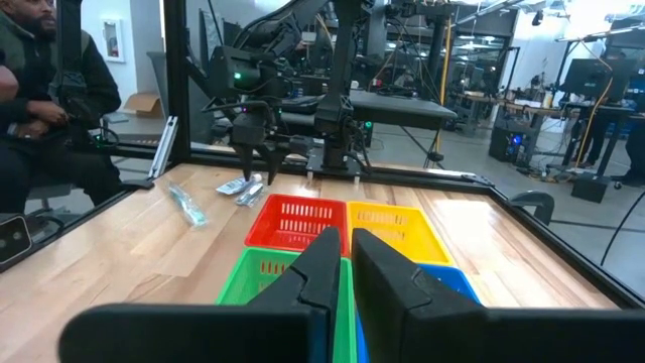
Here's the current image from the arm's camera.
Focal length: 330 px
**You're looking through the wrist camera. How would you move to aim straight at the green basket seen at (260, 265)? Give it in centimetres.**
7.5 centimeters to the left / 14.5 centimeters down

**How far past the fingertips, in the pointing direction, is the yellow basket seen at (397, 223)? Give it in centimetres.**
34.2 centimeters

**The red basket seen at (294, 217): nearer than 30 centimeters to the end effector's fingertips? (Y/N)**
N

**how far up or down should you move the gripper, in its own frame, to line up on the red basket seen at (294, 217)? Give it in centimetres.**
16.3 centimeters down

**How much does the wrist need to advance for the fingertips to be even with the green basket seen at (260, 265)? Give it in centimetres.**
19.5 centimeters

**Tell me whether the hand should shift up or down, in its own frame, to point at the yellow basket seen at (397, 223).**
down

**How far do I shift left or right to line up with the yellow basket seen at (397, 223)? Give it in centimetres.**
10.2 centimeters to the right

